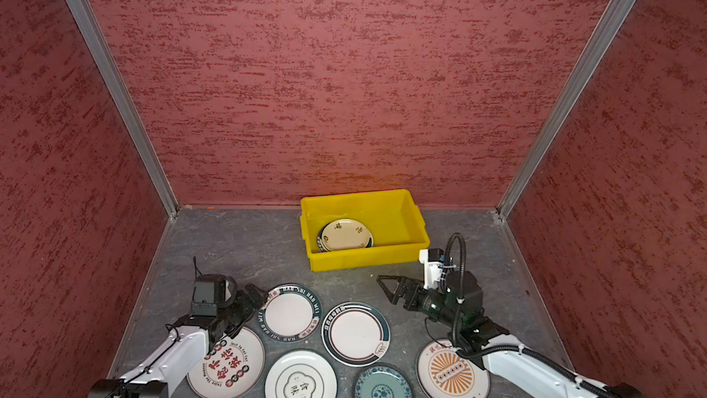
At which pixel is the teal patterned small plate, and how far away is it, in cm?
(384, 397), 83.2 cm
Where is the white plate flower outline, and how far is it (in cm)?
(301, 385), 84.3 cm
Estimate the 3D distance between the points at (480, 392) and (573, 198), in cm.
58.2
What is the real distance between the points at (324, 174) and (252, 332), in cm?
56.1
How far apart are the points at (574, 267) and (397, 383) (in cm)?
58.0
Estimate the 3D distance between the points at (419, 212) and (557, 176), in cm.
40.3
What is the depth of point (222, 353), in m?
0.895
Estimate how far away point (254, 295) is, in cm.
82.5
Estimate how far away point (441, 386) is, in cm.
85.0
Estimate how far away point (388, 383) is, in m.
0.857
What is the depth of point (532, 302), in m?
1.053
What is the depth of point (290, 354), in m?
0.883
